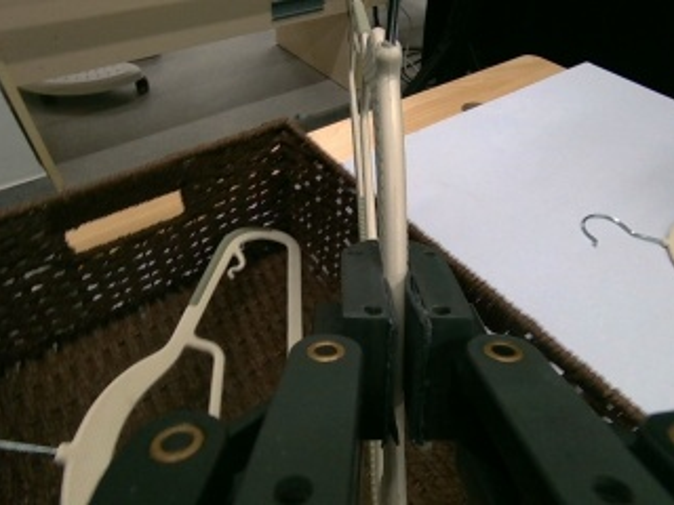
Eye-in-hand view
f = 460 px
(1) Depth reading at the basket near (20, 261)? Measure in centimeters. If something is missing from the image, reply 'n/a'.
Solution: 28.4
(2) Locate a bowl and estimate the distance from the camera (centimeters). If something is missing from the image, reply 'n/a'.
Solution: n/a
